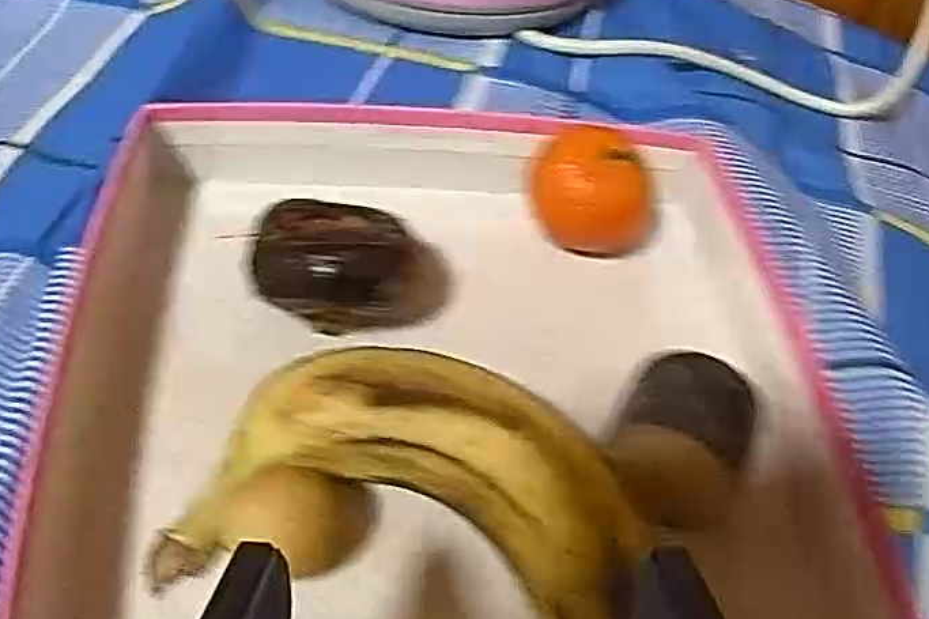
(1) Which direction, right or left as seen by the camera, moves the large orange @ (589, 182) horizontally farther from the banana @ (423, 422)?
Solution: Right.
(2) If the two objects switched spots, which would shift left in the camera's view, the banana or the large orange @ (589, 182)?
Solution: The large orange.
